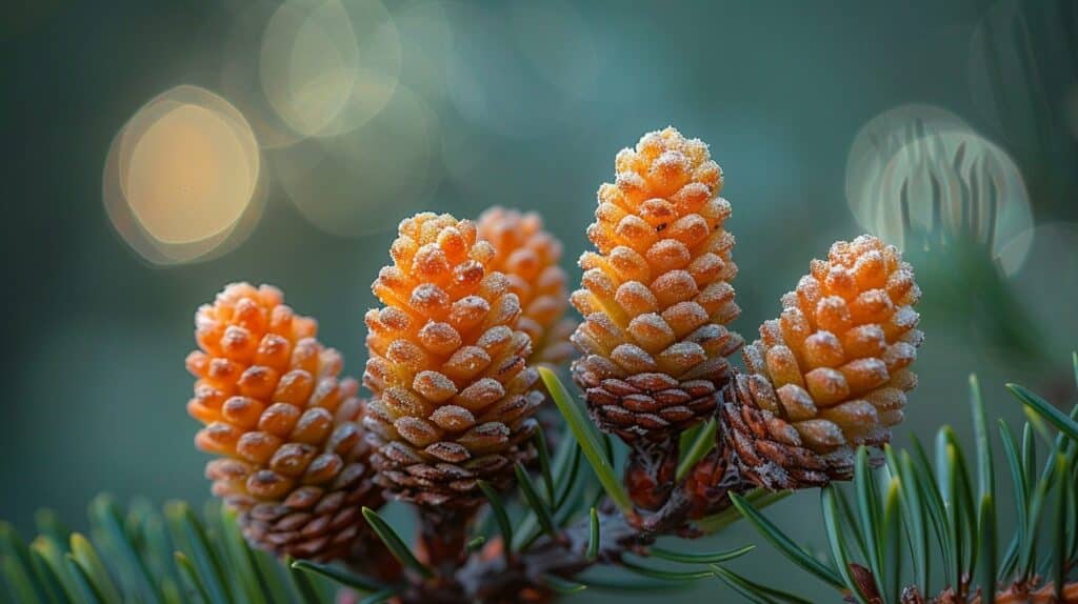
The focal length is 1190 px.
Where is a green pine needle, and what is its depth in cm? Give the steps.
Position in the image: (586, 440)
Opposite edges: (543, 367), (630, 512)
Size in the image = sqrt((630 - 543)^2 + (512 - 367)^2) = 169 px
Physical size ≈ 2.3 cm
Depth = focal length * physical size / size in the image = 1190 * 2.3 / 169 = 16.2 cm
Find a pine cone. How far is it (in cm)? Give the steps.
Position in the image: (657, 292)
Opposite edges: (645, 434), (670, 128)
Size in the image = sqrt((670 - 645)^2 + (434 - 128)^2) = 307 px
Physical size ≈ 4.1 cm
Depth = focal length * physical size / size in the image = 1190 * 4.1 / 307 = 15.9 cm
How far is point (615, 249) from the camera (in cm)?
15.6
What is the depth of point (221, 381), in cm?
16.8
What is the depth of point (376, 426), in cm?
16.4
